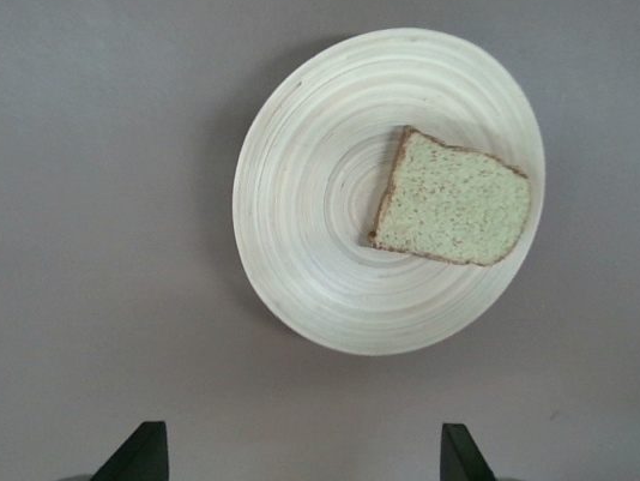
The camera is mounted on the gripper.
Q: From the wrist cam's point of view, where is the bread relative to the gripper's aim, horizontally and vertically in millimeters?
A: 127 mm right and 105 mm up, then it's aligned.
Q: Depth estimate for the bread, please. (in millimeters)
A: 452 mm from the camera.
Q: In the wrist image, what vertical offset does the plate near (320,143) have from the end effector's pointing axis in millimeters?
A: Around 158 mm up, I think.
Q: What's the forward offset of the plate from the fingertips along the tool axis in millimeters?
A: About 270 mm, forward only.
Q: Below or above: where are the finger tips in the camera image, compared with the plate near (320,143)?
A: In the camera image, the finger tips are below the plate near (320,143).
